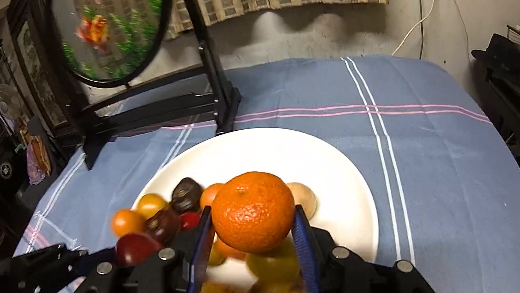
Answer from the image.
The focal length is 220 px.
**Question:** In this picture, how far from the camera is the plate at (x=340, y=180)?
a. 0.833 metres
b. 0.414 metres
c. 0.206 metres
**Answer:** c.

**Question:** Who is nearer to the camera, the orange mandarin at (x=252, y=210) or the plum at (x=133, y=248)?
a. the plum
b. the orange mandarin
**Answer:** b.

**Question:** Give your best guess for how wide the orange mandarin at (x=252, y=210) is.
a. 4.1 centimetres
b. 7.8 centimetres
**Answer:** a.

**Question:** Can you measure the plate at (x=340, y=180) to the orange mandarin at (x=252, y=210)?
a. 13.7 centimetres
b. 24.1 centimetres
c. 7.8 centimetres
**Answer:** a.

